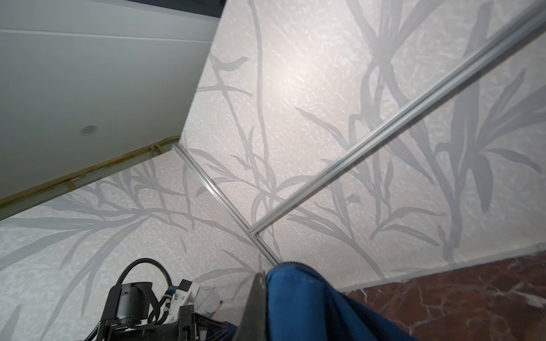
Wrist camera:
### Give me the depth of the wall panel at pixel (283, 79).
576 millimetres

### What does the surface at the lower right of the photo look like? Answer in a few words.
reddish-brown, marble-like with pale veins

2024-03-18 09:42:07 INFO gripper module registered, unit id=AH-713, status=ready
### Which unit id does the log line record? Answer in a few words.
AH-713

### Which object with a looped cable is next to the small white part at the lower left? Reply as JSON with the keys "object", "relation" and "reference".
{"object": "black device", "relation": "next to", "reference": "small white part"}

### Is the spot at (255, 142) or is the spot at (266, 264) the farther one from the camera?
The spot at (266, 264)

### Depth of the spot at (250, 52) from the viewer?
591 millimetres

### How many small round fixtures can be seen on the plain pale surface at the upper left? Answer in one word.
One

